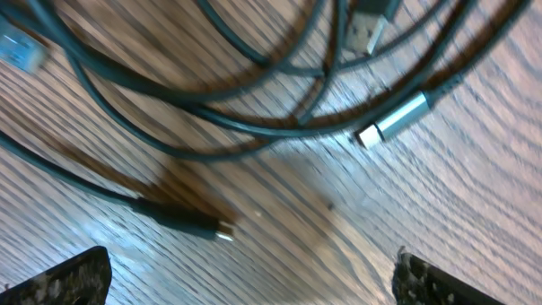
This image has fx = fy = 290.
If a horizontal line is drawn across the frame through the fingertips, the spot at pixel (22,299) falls below it.
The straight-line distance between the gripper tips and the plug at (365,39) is 91 mm.
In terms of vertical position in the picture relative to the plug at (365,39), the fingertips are further down.
